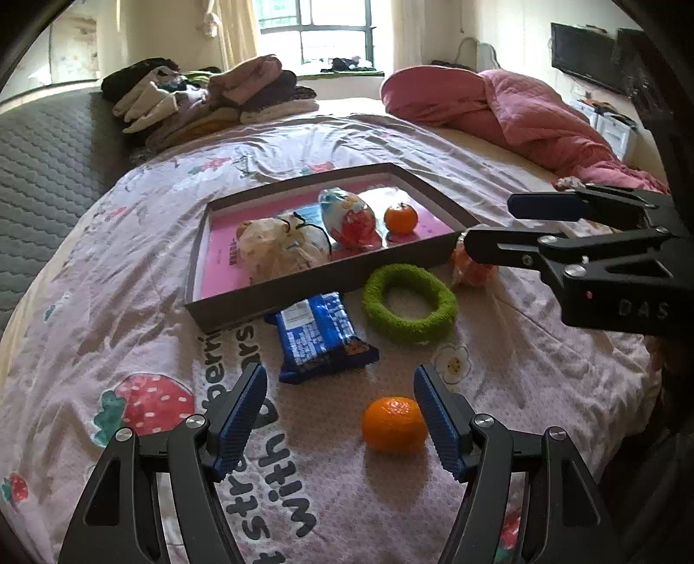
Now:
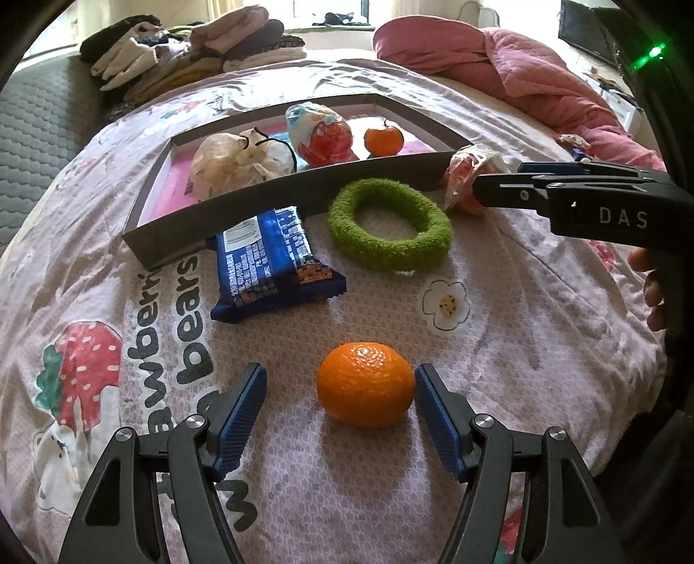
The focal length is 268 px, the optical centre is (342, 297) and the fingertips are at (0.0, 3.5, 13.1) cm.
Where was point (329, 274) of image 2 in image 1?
[367, 348]
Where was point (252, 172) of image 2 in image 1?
[295, 255]
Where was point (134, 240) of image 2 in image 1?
[196, 309]
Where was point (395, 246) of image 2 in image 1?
[415, 325]
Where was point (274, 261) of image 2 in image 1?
[327, 339]
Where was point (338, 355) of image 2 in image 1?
[377, 407]
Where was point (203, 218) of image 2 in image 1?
[259, 297]
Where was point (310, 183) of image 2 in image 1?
[346, 270]
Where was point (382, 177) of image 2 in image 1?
[402, 262]
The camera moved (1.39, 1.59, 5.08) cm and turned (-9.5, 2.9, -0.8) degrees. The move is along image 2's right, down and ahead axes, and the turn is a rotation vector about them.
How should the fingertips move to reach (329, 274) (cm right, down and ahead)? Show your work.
Match in image 1: (367, 348)
Lens distortion: small
Without the rotation = (367, 348) rotated by (9.5, -2.9, 0.8) degrees = (353, 303)
Parallax in y = 303 − 274 = 29 px
Pixels from centre = 303 − 297 = 6 px
Depth = (focal length × move down − pixels from centre × move ahead) ÷ parallax = (268 × 1.59 − 6 × 5.08) ÷ 29 = (426.12 − 30.48) ÷ 29 = 395.64 ÷ 29 = 13.6 cm
Right of the camera = (x − centre x) × depth ÷ focal length = (329 − 342) × 13.6 ÷ 268 = -0.7 cm
Down from the camera = (y − centre y) × depth ÷ focal length = (274 − 297) × 13.6 ÷ 268 = -1.2 cm
From the fingertips = (right, down, depth) − fingertips = (-0.7, -1.2, 13.6) − (0.0, 3.5, 13.1) = (-0.7, -4.7, 0.5) cm
Would closing now pinch that exact spot? no
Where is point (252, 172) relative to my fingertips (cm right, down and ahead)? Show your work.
Match in image 1: (295, 255)
Lens distortion: too large to triangulate
Depth by eye ≈ 17.3 cm
Right of the camera ≈ -6.6 cm
Down from the camera ≈ -9.2 cm
From the fingertips = (right, down, depth) − fingertips = (-6.6, -9.2, 17.3) − (0.0, 3.5, 13.1) = (-6.6, -12.7, 4.2) cm
Would closing now pinch that exact spot? no
